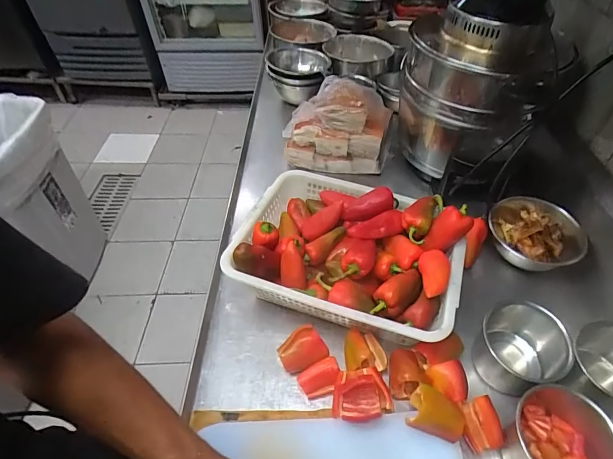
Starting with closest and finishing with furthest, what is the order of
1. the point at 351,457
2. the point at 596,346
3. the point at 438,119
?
the point at 351,457
the point at 596,346
the point at 438,119

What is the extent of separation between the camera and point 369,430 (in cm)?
47.4

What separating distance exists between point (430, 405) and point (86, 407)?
367 mm

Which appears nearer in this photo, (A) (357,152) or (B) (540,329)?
(B) (540,329)

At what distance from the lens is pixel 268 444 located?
0.482m

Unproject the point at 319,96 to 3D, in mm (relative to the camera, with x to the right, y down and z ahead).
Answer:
(33, -301, 855)

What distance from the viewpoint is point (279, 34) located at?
4.505 feet

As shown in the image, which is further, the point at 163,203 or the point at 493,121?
the point at 163,203

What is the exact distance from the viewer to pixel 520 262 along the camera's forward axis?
63.8 cm

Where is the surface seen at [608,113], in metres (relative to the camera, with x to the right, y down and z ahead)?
(0.555, -0.214, 0.642)

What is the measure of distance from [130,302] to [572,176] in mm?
1627

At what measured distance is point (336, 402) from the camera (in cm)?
51.0

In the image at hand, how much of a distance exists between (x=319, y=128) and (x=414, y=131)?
0.692 ft

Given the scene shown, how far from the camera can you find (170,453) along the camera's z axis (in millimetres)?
363

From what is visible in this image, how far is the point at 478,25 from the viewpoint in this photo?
30.61 inches

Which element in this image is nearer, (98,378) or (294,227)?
(98,378)

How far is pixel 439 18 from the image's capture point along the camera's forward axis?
2.630 feet

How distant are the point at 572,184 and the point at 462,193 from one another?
9.44 inches

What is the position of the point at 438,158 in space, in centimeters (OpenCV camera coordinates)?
(29.3, -15.6, 80.9)

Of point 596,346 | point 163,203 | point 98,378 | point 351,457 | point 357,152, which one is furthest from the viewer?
point 163,203

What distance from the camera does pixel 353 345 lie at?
21.50 inches

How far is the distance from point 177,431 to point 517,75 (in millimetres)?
718

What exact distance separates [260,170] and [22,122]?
39.19 inches
